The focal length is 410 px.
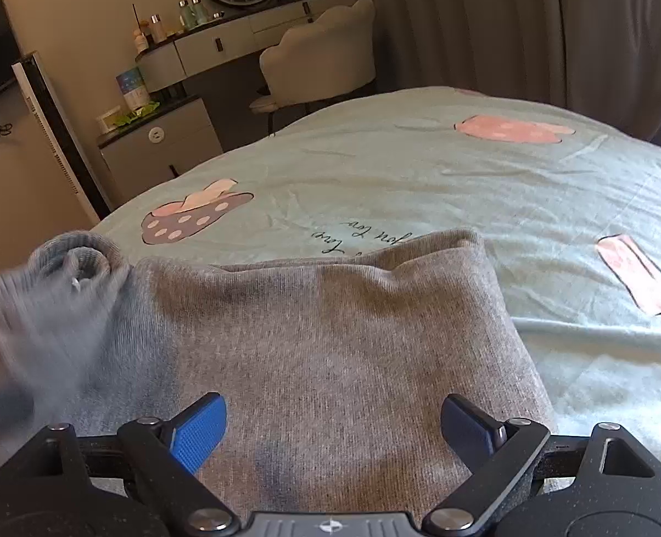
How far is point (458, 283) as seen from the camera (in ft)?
0.69

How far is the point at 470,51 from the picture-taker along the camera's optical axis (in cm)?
116.8

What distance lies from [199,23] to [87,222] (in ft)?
3.19

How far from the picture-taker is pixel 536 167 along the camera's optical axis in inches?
13.34

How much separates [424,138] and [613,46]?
0.78 meters

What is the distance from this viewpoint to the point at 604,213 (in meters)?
0.26

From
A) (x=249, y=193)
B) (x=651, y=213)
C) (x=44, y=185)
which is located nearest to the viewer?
(x=651, y=213)

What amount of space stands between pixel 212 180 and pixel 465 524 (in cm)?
52.2

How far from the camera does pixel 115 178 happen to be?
1.26 metres

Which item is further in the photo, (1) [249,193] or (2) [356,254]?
(1) [249,193]

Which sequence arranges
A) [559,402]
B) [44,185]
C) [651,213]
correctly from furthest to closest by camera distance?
[44,185] > [651,213] > [559,402]

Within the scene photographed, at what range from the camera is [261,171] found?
49.2 cm

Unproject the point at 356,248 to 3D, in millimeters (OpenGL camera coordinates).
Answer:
(19, 15, -307)

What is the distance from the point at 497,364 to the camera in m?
0.17

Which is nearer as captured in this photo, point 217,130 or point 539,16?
point 539,16

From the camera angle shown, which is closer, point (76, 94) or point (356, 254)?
point (356, 254)

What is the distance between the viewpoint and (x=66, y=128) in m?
1.23

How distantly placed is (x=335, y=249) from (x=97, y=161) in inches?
58.51

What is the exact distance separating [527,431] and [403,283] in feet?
0.48

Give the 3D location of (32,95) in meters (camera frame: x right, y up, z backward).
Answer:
(-1.085, 0.669, -1.104)

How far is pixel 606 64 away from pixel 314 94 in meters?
0.95

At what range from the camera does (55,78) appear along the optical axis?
4.100ft

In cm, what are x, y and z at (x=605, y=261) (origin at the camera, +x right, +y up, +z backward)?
(18.2, 0.9, -22.6)
